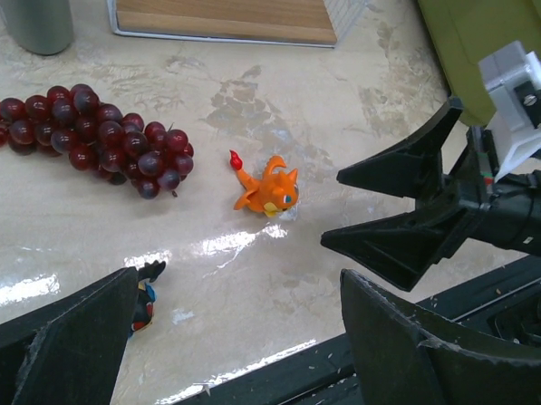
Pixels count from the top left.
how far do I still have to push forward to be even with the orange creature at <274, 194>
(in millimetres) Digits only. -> 160
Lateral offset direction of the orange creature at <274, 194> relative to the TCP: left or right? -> right
